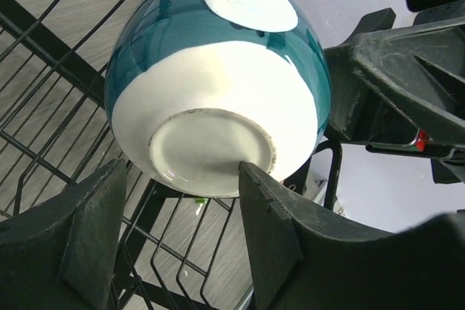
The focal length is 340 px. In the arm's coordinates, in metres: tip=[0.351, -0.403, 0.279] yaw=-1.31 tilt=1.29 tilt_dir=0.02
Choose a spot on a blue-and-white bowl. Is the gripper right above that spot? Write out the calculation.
Blue-and-white bowl: pixel (218, 87)
Spot straight below the gripper: (181, 165)
Error right in the picture ≈ -0.013 m (measured in the arm's xy plane; from this camera angle, the point appears right of the landing spot)
Error up in the picture ≈ 0.020 m
Picture right, in the arm's axes = (cos(yaw), sin(yaw)) = (cos(-1.31), sin(-1.31)) = (0.258, -0.966)
Picture up, in the arm's axes = (-sin(yaw), cos(yaw)) = (0.966, 0.258)
Move = error right × picture right + error up × picture up = -0.013 × (0.258, -0.966) + 0.020 × (0.966, 0.258) = (0.016, 0.018) m
Target = tip + move = (0.351, -0.403) + (0.016, 0.018) = (0.367, -0.385) m
Distance to move = √(0.016² + 0.018²) = 0.024 m
Lined up (within 0.02 m)? 0.024 ≥ 0.02, so no
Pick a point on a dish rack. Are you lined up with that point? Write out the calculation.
Dish rack: pixel (6, 67)
Spot straight below the gripper: (181, 165)
Error right in the picture ≈ -0.040 m
Error up in the picture ≈ 0.139 m
Picture right, in the arm's axes = (cos(yaw), sin(yaw)) = (cos(-1.31), sin(-1.31)) = (0.258, -0.966)
Picture up, in the arm's axes = (-sin(yaw), cos(yaw)) = (0.966, 0.258)
Move = error right × picture right + error up × picture up = -0.040 × (0.258, -0.966) + 0.139 × (0.966, 0.258) = (0.124, 0.075) m
Target = tip + move = (0.351, -0.403) + (0.124, 0.075) = (0.475, -0.328) m
Distance to move = √(0.124² + 0.075²) = 0.145 m
Lined up (within 0.02 m)? 0.145 ≥ 0.02, so no
